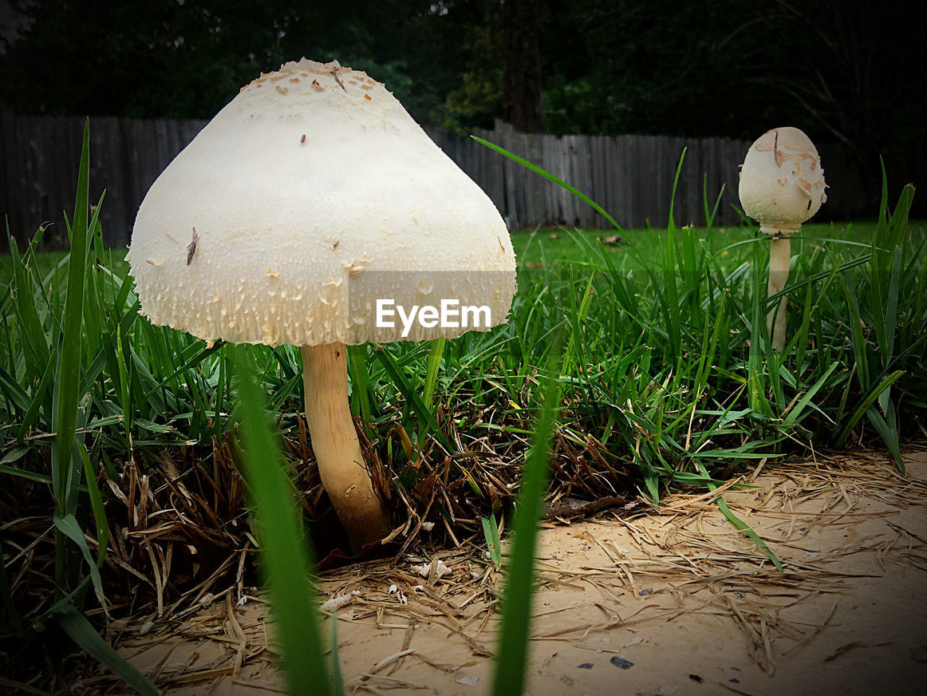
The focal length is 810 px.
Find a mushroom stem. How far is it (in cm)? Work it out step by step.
Position in the image: (341, 444)
Opposite edges: (314, 346), (365, 543)
Size in pixels = sqrt((365 - 314)^2 + (543 - 346)^2) = 203 px
True size: about 6.7 cm
Depth = focal length * true size / size in pixels = 810 * 6.7 / 203 = 26.7 cm
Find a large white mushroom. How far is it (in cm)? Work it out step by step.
Position in the image: (320, 247)
Opposite edges: (238, 96), (385, 532)
Size in pixels = sqrt((385 - 238)^2 + (532 - 96)^2) = 460 px
True size: about 12.7 cm
Depth = focal length * true size / size in pixels = 810 * 12.7 / 460 = 22.4 cm
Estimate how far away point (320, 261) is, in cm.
21.4
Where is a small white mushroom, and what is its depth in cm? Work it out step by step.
Position in the image: (781, 203)
Opposite edges: (776, 349), (783, 127)
Size in pixels = sqrt((783 - 776)^2 + (349 - 127)^2) = 222 px
True size: about 9.9 cm
Depth = focal length * true size / size in pixels = 810 * 9.9 / 222 = 36.1 cm
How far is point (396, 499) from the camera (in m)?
0.297
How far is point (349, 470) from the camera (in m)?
0.272
